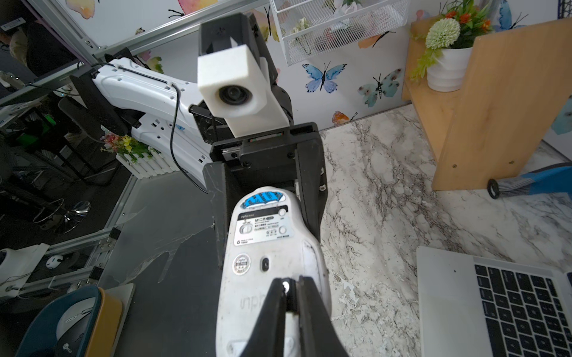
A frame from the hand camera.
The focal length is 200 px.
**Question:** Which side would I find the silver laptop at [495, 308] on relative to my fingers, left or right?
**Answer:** Right

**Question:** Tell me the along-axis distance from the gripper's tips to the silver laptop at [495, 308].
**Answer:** 0.146 m

